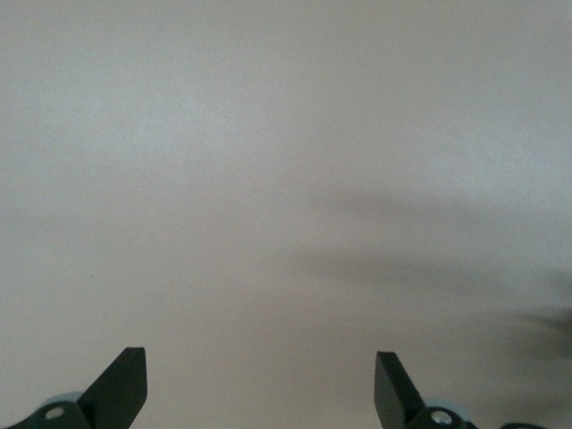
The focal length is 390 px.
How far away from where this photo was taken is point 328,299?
0.601 m

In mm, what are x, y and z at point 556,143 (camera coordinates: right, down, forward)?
(401, -106, 577)

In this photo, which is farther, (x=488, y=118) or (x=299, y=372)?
(x=299, y=372)

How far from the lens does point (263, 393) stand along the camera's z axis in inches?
24.36

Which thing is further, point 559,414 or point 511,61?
point 559,414

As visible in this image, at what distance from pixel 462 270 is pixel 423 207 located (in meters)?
0.118

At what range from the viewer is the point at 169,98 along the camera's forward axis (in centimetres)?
56.6

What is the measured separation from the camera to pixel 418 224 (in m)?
0.589

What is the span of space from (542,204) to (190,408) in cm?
63.8

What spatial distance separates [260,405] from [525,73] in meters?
0.646

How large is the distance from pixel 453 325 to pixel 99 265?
0.561 meters

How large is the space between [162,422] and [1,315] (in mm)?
305

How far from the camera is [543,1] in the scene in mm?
554

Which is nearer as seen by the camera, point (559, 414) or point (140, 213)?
point (140, 213)

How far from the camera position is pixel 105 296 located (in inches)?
23.59

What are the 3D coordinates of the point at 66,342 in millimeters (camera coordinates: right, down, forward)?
(-348, 203, 607)

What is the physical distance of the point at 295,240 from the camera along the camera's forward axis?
59.1cm

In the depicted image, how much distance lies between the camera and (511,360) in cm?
61.4

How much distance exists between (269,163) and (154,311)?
0.293 metres

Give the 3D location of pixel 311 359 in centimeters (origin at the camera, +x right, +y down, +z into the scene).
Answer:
(4.0, 23.1, 61.2)

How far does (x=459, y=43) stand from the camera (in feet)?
1.837
